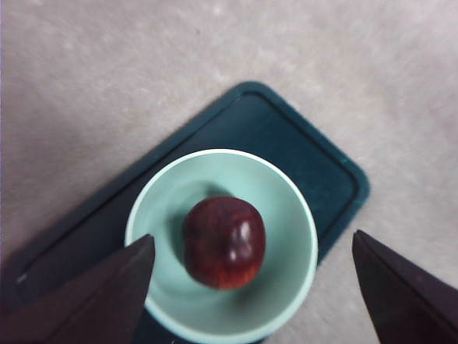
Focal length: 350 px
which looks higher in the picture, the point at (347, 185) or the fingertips the point at (347, 185)
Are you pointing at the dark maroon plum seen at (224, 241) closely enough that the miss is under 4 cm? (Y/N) N
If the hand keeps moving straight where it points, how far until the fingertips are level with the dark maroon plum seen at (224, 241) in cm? 9.1
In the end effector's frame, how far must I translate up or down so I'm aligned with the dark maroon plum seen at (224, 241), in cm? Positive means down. 6.1
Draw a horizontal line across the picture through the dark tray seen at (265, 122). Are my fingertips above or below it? below
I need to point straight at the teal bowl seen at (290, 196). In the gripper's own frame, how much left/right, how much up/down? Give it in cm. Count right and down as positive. 2.4, 4.6
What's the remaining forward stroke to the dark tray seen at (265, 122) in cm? 22.0
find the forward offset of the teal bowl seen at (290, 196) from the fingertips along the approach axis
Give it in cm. 12.6
